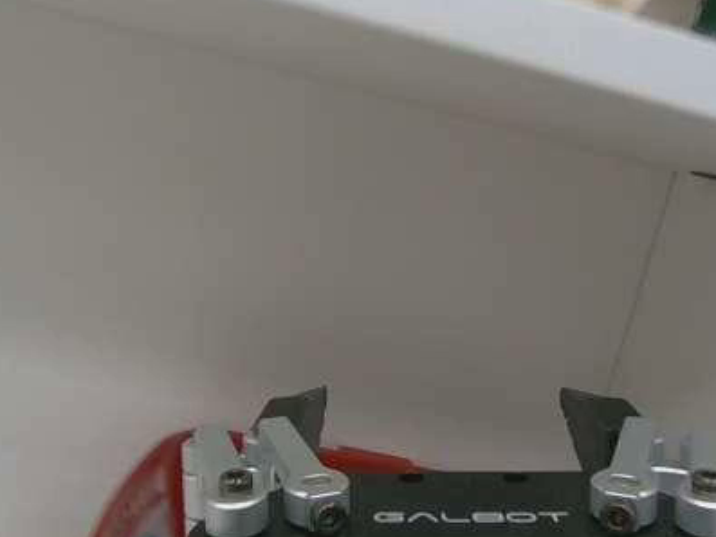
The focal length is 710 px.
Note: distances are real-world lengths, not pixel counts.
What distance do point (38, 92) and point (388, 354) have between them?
0.816 ft

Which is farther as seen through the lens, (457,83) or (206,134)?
(206,134)

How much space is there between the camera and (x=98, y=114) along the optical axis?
40.7 cm

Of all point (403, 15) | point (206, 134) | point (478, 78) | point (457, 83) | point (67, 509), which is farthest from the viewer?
point (67, 509)

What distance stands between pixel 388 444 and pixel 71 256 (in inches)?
8.60

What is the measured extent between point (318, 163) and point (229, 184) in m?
0.05

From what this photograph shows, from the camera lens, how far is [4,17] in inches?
15.58

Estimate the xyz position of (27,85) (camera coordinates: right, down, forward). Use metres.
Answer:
(-0.183, -0.102, 0.404)

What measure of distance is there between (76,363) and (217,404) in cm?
8.6

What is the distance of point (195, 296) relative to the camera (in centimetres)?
42.4

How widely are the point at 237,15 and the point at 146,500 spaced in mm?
249

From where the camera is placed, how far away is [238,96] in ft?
1.32

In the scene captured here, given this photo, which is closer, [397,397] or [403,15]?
[403,15]

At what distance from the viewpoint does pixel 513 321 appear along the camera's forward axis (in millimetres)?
425

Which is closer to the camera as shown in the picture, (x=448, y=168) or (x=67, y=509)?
(x=448, y=168)

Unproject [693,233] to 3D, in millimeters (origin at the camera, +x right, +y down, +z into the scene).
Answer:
(183, -19, 371)

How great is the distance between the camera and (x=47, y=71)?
403mm

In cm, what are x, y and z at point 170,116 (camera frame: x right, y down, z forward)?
(-10.5, -8.6, 40.6)

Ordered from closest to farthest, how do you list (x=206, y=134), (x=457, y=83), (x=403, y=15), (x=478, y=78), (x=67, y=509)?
(x=403, y=15), (x=478, y=78), (x=457, y=83), (x=206, y=134), (x=67, y=509)

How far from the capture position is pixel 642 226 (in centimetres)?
41.4

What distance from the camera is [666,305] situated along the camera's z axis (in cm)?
38.5

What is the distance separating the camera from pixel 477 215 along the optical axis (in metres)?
0.41

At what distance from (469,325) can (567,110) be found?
0.21 meters
